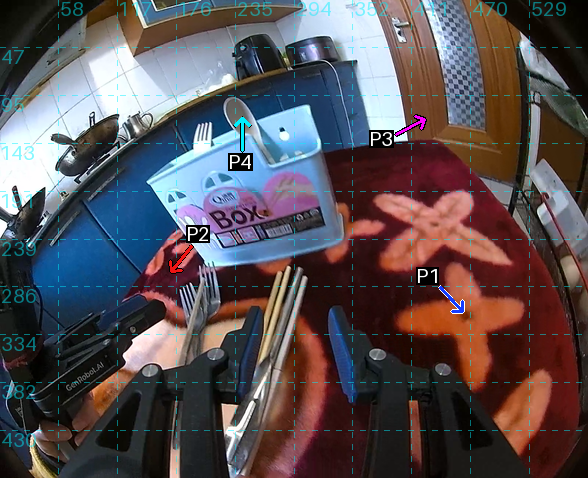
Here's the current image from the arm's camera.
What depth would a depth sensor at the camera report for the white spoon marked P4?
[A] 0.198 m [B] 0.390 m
[A]
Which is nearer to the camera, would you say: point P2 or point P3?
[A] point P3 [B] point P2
[B]
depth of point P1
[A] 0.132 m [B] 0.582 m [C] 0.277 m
[A]
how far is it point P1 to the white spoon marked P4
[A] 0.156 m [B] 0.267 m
[B]
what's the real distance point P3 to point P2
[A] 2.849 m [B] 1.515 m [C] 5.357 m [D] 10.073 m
[B]
